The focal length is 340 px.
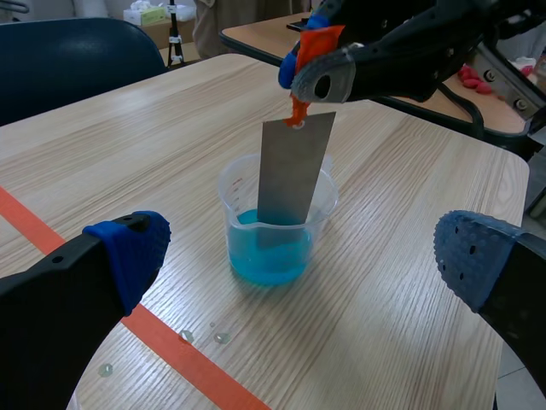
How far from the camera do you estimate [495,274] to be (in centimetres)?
8.1

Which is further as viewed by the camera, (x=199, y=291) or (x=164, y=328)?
(x=199, y=291)

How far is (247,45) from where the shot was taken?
751 mm

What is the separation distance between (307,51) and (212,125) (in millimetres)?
354

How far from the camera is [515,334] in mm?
76

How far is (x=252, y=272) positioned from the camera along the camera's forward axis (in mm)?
285

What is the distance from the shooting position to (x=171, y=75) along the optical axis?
597 millimetres

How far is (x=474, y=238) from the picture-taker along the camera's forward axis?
87 millimetres

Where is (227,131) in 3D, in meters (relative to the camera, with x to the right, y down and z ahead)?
(-0.069, -0.115, 0.477)

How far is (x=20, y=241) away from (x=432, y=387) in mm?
368

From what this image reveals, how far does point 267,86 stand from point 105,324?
1.900ft

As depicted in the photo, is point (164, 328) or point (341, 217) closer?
point (164, 328)

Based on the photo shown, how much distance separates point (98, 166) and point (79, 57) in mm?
254

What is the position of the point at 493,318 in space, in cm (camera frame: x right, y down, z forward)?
(5.4, 2.6, 8.2)

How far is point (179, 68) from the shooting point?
24.43 inches

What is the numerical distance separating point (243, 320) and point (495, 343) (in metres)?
0.21

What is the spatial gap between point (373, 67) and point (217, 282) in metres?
0.21

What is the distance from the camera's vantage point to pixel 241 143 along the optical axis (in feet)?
1.50

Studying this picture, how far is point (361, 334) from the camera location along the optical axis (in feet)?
0.89

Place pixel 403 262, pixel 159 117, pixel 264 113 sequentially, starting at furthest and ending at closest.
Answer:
pixel 264 113 > pixel 159 117 > pixel 403 262

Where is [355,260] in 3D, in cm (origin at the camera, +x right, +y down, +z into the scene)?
(7.7, 4.7, 32.7)

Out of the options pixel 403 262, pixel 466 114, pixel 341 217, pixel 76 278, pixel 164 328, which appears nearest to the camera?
pixel 76 278

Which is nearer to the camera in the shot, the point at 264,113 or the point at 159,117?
the point at 159,117
